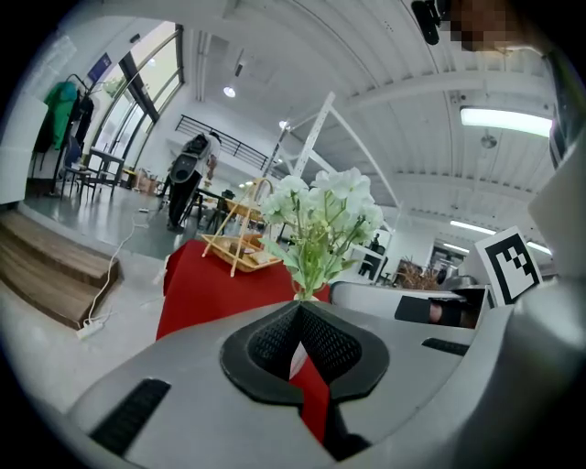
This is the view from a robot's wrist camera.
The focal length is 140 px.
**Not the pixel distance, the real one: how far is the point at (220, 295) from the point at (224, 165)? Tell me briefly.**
Looks like 6.27 m.

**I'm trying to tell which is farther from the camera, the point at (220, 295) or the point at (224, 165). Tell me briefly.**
The point at (224, 165) is further.

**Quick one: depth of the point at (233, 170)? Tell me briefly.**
It's roughly 5.26 m from the lens.

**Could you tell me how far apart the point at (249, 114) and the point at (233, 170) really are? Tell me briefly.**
roughly 2.57 m

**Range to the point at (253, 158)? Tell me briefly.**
Roughly 5.54 m from the viewpoint.

